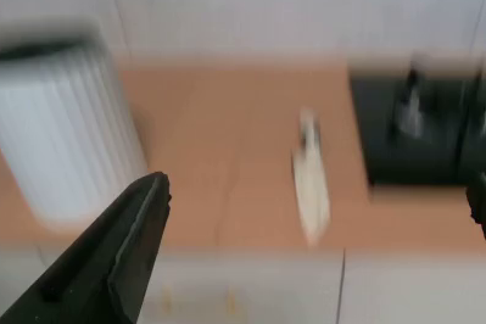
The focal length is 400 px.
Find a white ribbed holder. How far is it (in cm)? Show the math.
Location: (40, 77)
Edge pixels: (0, 147), (119, 86)
Size in the image = sqrt((119 - 0)**2 + (147 - 86)**2) = 134 px
True size ~ 14.1 cm
Distance = focal length * true size / size in the image = 400 * 14.1 / 134 = 42.1 cm
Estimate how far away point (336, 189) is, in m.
0.548
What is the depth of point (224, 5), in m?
0.857
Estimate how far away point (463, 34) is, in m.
0.896
